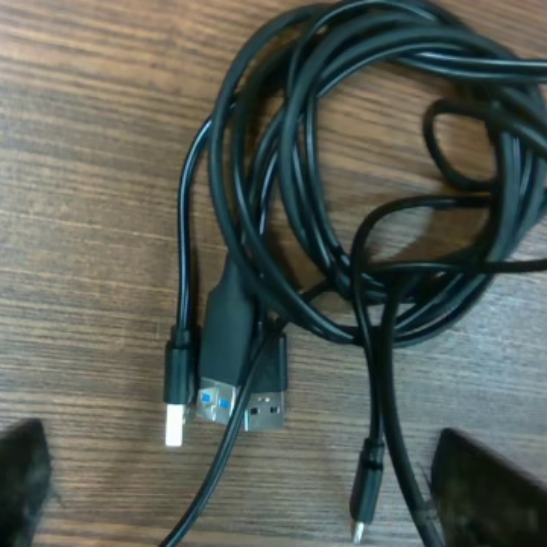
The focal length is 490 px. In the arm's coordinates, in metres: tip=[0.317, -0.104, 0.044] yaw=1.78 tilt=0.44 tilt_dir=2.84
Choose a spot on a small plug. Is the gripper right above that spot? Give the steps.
Small plug: at (365, 488)
Where the gripper would land: (206, 380)
Offset right in the picture ≈ 0.046 m
Offset up in the picture ≈ -0.033 m
Picture right, in the arm's axes = (cos(yaw), sin(yaw)) = (cos(1.78), sin(1.78)) = (-0.208, 0.978)
Picture up, in the arm's axes = (-sin(yaw), cos(yaw)) = (-0.978, -0.208)
Move = offset right × picture right + offset up × picture up = 0.046 × (-0.208, 0.978) + (-0.033) × (-0.978, -0.208) = (0.023, 0.052) m
New position = tip + move = (0.317, -0.104) + (0.023, 0.052) = (0.340, -0.052) m
Distance to move = √(0.023² + 0.052²) = 0.057 m
Lined up (within 0.02 m)? 0.057 ≥ 0.02, so no
